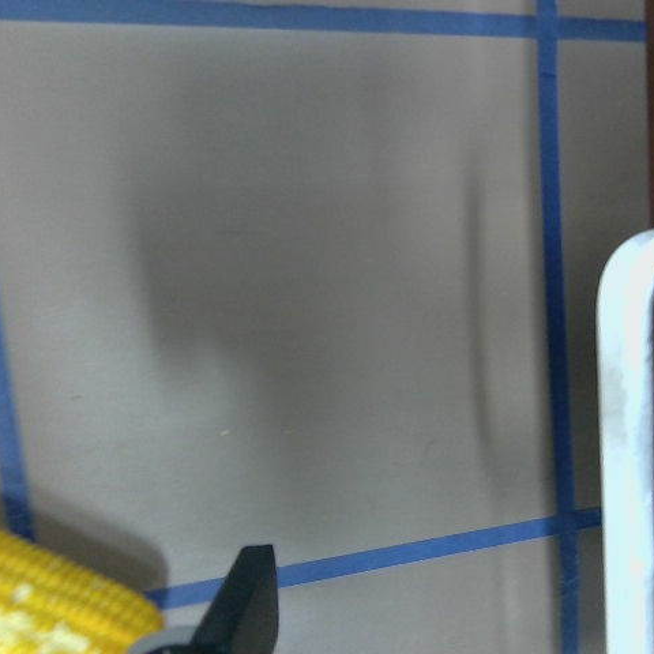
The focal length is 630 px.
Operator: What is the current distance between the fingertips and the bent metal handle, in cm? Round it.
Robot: I estimate 9 cm.
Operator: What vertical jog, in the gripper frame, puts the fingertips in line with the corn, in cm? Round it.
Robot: Target offset 6 cm down.
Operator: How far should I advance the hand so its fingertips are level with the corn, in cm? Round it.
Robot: About 8 cm.
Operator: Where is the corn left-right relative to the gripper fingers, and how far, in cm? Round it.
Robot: 16 cm left, approximately.
